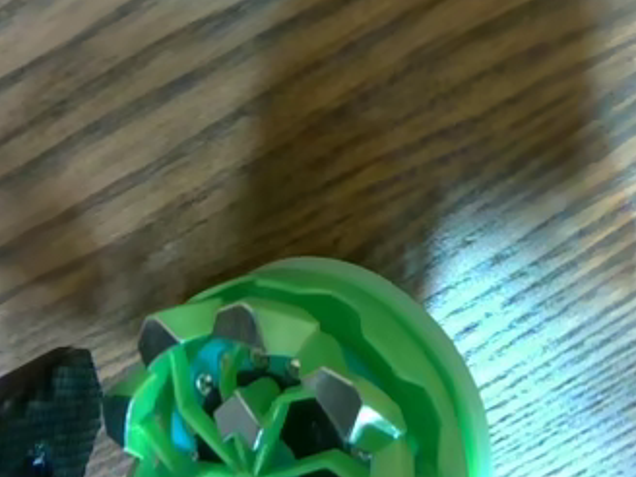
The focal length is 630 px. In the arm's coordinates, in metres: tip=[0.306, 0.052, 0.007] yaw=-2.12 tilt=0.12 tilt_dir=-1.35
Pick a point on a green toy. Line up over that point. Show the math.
Green toy: pixel (299, 400)
Spot straight below the gripper: (385, 385)
Error right in the image ~ -0.012 m
Error up in the image ~ 0.012 m, ignoring height (the point only appears below the landing spot because of the viewpoint)
Image right, in the arm's axes = (cos(yaw), sin(yaw)) = (cos(-2.12), sin(-2.12)) = (-0.522, -0.853)
Image up, in the arm's axes = (-sin(yaw), cos(yaw)) = (0.853, -0.522)
Move = error right * image right + error up * image up = -0.012 * (-0.522, -0.853) + 0.012 * (0.853, -0.522) = (0.017, 0.004) m
Goal = tip + move = (0.306, 0.052) + (0.017, 0.004) = (0.323, 0.056) m
Length of the move = sqrt(0.017**2 + 0.004**2) = 0.017 m
Lined up already (within 0.02 m)? 0.017 < 0.02, so yes
